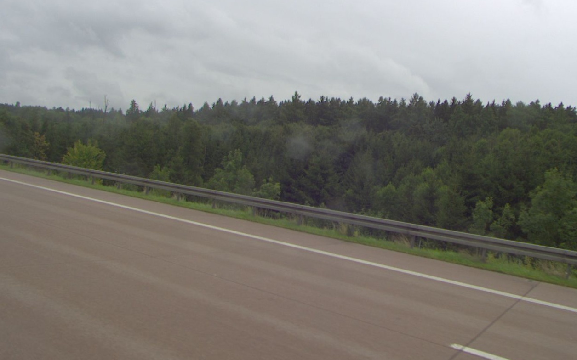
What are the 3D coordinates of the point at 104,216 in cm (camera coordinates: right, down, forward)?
(-452, 88, 1175)

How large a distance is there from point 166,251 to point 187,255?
1.38 ft

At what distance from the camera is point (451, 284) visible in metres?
8.17

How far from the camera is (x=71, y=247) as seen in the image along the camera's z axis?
24.6 feet

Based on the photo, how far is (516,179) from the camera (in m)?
39.3

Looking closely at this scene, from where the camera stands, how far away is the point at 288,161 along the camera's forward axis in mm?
57732

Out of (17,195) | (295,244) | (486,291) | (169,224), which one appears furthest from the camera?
(17,195)

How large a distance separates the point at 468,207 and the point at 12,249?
1675 inches

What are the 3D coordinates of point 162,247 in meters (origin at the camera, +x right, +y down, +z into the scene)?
(-2.25, 1.19, 8.47)

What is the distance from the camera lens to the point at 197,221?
13.4 m

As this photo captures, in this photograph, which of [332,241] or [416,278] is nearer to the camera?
[416,278]

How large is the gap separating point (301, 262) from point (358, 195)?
145 ft

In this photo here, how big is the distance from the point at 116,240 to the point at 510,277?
333 inches

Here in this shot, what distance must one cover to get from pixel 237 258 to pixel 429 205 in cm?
4137

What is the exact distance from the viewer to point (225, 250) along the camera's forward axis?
29.7 feet

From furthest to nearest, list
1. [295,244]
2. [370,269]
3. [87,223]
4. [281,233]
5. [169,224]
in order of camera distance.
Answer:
[281,233]
[169,224]
[295,244]
[87,223]
[370,269]

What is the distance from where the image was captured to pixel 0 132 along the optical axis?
80.6 m

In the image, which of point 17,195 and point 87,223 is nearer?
point 87,223

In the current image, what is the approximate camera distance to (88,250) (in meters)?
7.50

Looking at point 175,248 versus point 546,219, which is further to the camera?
point 546,219

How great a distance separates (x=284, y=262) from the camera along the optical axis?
8467 millimetres

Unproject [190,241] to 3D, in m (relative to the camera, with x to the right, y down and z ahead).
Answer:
(-2.00, 1.23, 9.59)

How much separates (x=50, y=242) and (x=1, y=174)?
17938mm
